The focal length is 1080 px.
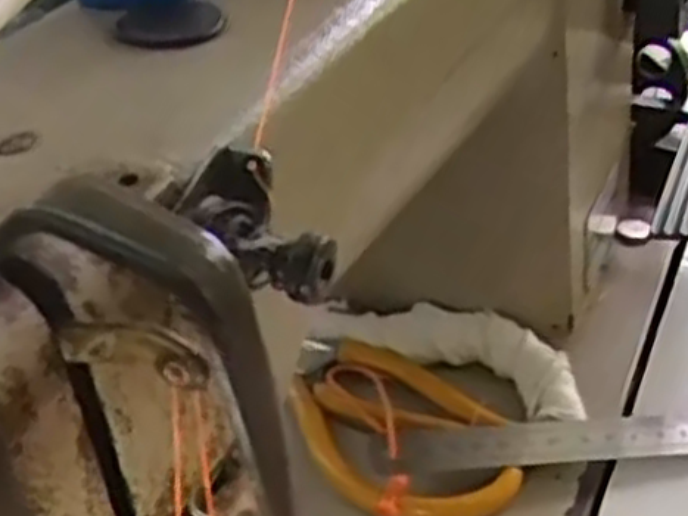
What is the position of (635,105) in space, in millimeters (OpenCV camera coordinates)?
(152, -80, 554)

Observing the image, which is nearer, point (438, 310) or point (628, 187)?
point (438, 310)

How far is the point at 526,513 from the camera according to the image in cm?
40.1

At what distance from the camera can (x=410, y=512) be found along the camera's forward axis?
0.393 metres

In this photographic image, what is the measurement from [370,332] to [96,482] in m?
0.293

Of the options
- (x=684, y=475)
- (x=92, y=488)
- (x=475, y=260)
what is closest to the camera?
(x=92, y=488)

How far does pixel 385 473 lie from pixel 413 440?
0.017 meters

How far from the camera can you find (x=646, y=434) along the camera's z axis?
41.6cm

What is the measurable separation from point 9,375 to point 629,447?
302 mm

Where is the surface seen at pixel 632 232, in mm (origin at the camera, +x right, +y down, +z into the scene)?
(148, -13, 545)

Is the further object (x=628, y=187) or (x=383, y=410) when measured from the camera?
(x=628, y=187)

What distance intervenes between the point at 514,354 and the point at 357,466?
0.088 meters

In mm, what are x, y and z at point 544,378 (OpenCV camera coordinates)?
(82, 49, 438)

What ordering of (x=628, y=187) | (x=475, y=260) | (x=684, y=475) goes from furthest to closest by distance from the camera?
(x=628, y=187) → (x=475, y=260) → (x=684, y=475)

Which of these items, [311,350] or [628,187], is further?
[628,187]

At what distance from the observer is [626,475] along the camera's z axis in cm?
40.6

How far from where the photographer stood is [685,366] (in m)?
0.457

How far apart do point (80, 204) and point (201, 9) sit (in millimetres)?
96

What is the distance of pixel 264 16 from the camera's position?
0.243 metres

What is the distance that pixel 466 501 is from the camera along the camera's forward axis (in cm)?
39.9

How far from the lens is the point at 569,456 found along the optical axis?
411mm

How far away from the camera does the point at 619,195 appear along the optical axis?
54.8cm

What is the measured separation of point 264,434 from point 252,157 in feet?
0.185
